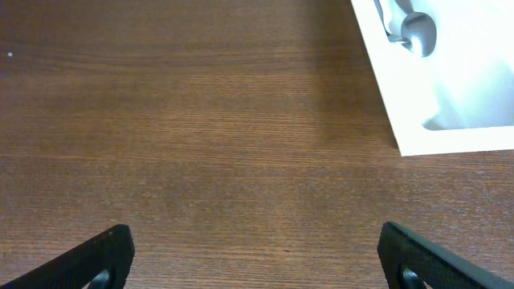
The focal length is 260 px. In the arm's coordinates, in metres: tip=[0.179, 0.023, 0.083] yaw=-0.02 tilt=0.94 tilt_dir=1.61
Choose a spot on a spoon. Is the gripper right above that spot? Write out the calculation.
Spoon: pixel (418, 29)
Going straight down, the gripper lands at: (267, 258)
Error right in the image ≈ 0.150 m
Error up in the image ≈ 0.204 m
Image right, in the arm's axes = (cos(yaw), sin(yaw)) = (cos(-0.02), sin(-0.02)) = (1.000, -0.020)
Image up, in the arm's axes = (-sin(yaw), cos(yaw)) = (0.020, 1.000)
Move = error right * image right + error up * image up = 0.150 * (1.000, -0.020) + 0.204 * (0.020, 1.000) = (0.154, 0.201) m
Target = tip + move = (0.179, 0.023) + (0.154, 0.201) = (0.333, 0.224) m
Distance to move = sqrt(0.154^2 + 0.201^2) = 0.253 m
Lined up (within 0.02 m)? 0.253 >= 0.02, so no
